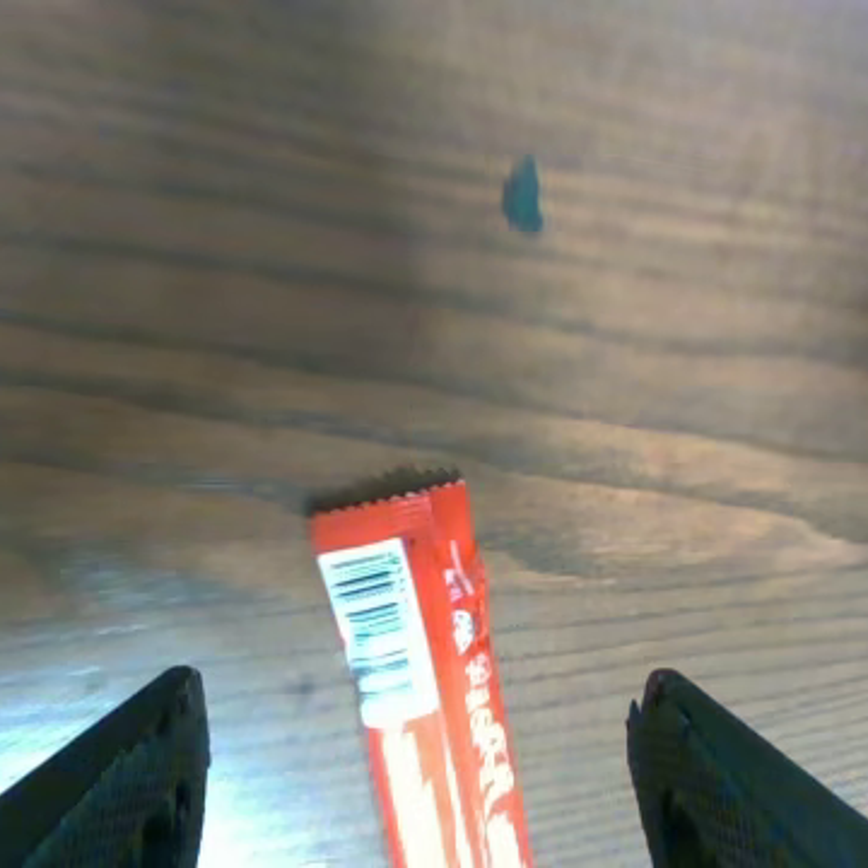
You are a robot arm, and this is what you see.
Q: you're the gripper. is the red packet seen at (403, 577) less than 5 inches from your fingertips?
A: yes
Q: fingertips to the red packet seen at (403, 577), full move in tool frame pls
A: 0.1 inches left, 0.8 inches down and 2.2 inches forward
